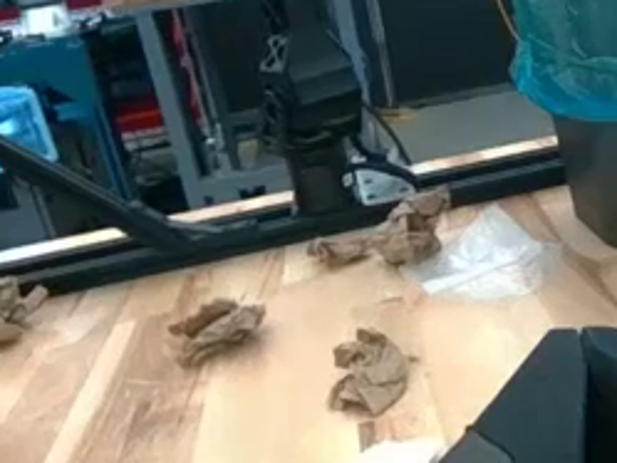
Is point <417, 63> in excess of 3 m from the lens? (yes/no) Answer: Yes.
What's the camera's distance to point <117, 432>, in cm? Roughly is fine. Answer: Approx. 52 cm.
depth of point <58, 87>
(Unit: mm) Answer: Approx. 2627 mm.
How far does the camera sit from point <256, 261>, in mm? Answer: Approx. 744 mm.
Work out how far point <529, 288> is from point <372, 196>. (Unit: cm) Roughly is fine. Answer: Approx. 27 cm.
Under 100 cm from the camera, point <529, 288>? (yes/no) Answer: Yes.
